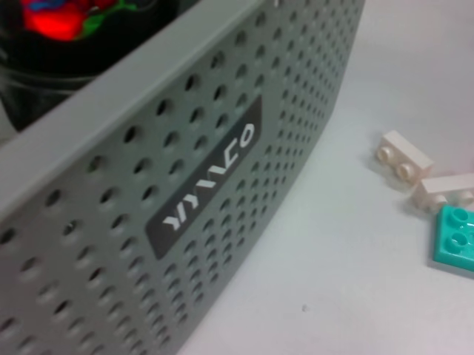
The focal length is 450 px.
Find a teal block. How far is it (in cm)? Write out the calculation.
Pixel: (455, 233)
Endpoints: (453, 266), (459, 208)
Size in the image = √((459 − 453)² + (266 − 208)²) = 58 px
Real size ≈ 3.2 cm
Depth = focal length × real size / size in the image = 450 × 3.2 / 58 = 24.8 cm
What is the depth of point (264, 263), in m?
0.233
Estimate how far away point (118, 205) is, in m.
0.102
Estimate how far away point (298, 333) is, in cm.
21.1
